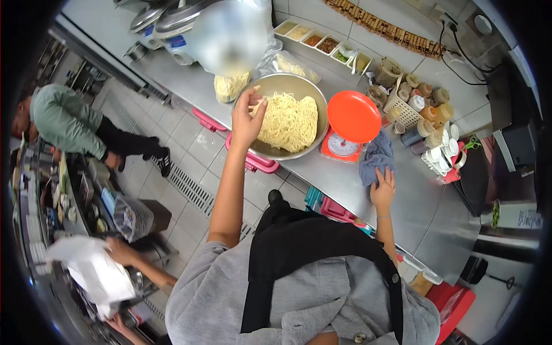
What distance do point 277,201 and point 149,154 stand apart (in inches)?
54.63

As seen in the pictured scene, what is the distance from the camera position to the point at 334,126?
0.457 metres

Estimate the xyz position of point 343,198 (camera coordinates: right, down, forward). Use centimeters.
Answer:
(22.3, 8.9, 58.8)

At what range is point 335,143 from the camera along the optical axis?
55.6cm

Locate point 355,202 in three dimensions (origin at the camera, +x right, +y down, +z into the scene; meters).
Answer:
(0.268, 0.106, 0.577)

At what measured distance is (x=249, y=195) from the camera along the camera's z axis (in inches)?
55.93

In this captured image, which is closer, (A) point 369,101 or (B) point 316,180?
(A) point 369,101

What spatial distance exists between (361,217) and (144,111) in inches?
93.61

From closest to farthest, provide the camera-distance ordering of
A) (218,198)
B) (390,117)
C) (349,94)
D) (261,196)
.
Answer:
(218,198), (349,94), (390,117), (261,196)

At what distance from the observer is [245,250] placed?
0.777 ft

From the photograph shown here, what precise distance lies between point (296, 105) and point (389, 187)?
1.369ft

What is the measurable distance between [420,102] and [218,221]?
0.724 m

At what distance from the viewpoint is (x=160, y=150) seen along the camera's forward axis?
56.15 inches

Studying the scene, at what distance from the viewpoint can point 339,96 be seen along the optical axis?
0.439m

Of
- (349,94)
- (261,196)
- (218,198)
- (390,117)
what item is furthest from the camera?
(261,196)

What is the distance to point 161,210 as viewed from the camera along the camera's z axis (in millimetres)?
1395

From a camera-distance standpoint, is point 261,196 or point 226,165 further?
point 261,196

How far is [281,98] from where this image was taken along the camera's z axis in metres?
0.601

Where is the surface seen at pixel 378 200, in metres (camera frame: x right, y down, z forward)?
(0.312, 0.088, 0.490)

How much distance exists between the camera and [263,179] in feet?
4.672

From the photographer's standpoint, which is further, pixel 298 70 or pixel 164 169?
pixel 164 169

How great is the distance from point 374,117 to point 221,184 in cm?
44.3

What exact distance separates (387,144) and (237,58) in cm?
69.7
